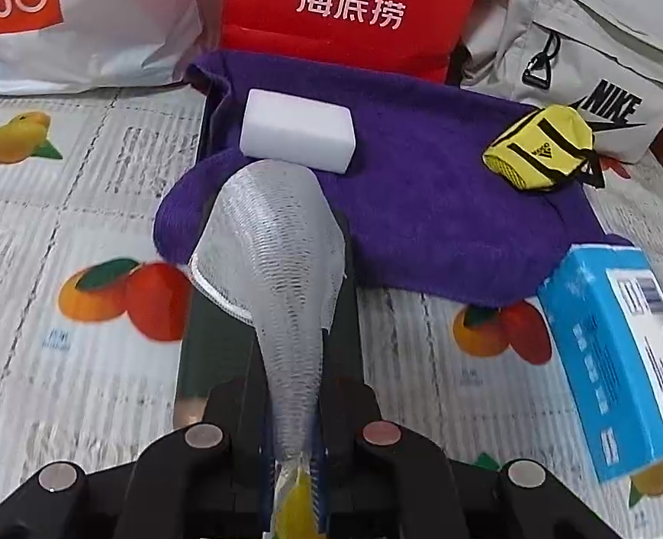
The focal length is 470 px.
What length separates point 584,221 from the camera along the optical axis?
372mm

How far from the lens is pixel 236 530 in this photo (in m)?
0.07

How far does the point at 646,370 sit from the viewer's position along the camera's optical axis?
0.24 meters

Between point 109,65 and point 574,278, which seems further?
point 109,65

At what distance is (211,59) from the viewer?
0.35m

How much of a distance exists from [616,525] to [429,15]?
0.44 meters

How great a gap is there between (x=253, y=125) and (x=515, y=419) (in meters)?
0.26

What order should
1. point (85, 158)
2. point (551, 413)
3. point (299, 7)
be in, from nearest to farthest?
point (551, 413), point (85, 158), point (299, 7)

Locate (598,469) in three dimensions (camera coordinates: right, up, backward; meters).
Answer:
(0.179, -0.135, -0.255)

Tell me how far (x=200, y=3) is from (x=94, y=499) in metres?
0.44

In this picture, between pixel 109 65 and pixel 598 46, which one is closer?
pixel 109 65

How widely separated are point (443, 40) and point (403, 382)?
12.42 inches

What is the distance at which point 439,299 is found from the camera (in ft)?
1.02

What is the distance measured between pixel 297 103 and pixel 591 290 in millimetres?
248

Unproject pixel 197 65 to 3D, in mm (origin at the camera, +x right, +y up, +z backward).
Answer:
(-105, 162, -337)

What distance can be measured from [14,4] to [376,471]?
1.187 ft

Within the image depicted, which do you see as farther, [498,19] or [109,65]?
[498,19]

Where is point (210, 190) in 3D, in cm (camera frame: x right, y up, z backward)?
(-7.4, 4.8, -27.7)

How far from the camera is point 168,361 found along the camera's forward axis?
0.788ft

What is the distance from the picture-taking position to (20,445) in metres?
0.19

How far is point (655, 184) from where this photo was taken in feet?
1.73

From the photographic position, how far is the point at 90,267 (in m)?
0.26

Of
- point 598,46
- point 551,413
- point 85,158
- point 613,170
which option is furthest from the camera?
point 613,170
